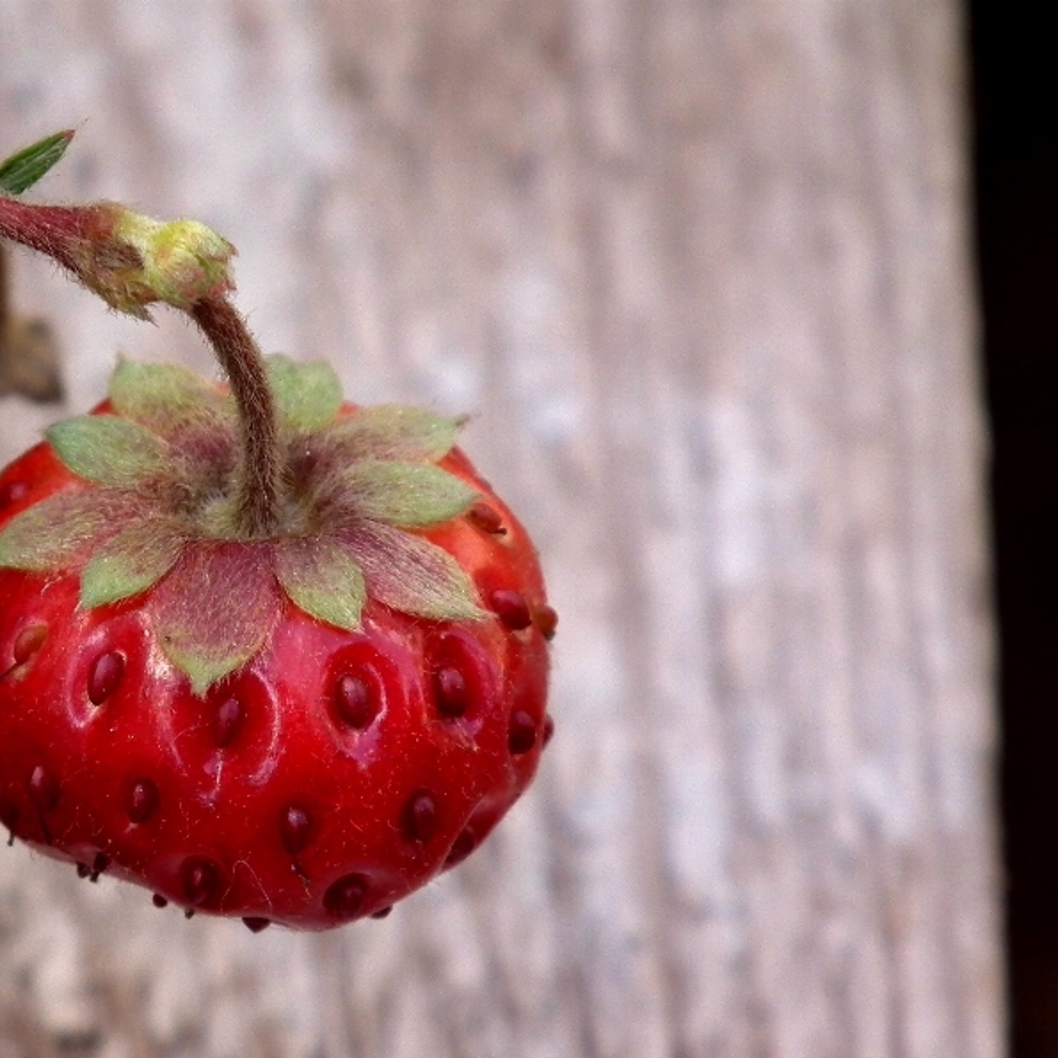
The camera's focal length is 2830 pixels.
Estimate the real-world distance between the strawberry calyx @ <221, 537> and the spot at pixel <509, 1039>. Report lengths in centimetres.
It comes to 3.3 centimetres.

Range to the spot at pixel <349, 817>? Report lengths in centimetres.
The depth is 8.3 centimetres.

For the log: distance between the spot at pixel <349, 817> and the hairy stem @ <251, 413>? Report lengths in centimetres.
Roughly 1.2 centimetres.

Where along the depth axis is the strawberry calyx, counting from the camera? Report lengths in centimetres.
Approximately 8.4 centimetres.

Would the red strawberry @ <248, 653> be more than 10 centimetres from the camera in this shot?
no

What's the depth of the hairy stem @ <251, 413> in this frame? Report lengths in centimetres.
Its depth is about 8.1 centimetres.

